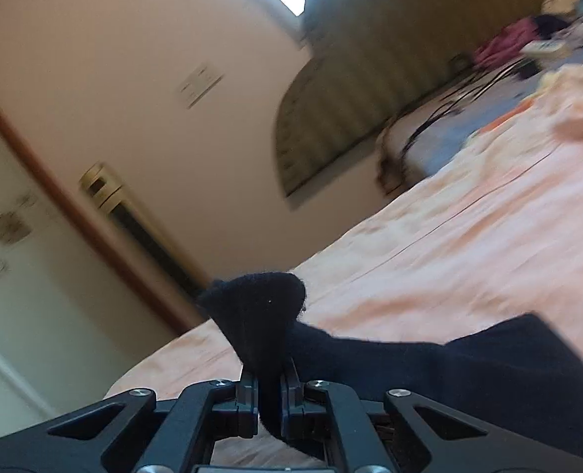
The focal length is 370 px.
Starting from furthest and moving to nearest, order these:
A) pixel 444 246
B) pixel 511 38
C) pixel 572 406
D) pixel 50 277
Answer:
pixel 50 277 → pixel 511 38 → pixel 444 246 → pixel 572 406

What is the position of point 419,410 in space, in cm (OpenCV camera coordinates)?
(3.2, 4.1, 7.9)

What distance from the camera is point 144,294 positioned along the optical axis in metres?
1.517

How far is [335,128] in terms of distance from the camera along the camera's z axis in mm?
1237

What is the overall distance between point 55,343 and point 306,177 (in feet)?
3.406

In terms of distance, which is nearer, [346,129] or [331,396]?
[331,396]

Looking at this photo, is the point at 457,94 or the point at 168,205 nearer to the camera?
the point at 457,94

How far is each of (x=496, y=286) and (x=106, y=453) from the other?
0.280m

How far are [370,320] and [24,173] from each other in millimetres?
1621

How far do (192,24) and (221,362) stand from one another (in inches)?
47.64

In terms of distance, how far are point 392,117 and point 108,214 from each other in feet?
3.354

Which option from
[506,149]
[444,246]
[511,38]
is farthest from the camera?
[511,38]

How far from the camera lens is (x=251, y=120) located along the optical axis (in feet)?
4.161

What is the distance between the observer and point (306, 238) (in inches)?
54.89

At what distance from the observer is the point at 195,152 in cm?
131.1

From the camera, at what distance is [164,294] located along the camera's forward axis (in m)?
1.540

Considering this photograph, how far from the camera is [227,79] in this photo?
1.231 meters

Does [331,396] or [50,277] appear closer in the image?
[331,396]

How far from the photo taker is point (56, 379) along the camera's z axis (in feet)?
3.007

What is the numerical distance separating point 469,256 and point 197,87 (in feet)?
3.928

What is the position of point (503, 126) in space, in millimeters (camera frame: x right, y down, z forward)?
(310, -169, 464)

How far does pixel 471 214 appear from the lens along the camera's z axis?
36.2 centimetres

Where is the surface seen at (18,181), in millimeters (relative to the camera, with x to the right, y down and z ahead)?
(-1148, -273, 1255)
